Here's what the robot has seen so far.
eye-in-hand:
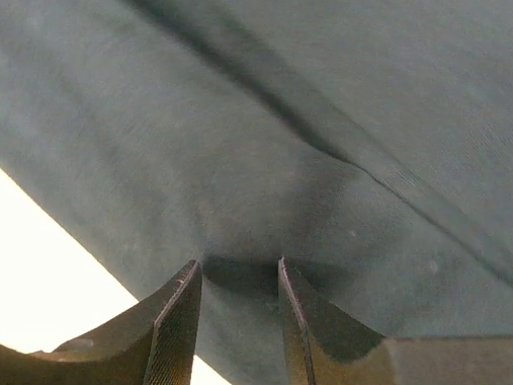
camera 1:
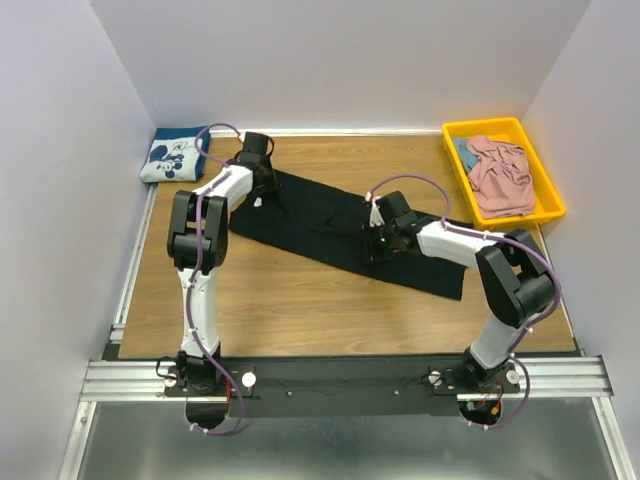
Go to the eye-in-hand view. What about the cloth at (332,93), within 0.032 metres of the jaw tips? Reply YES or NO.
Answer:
NO.
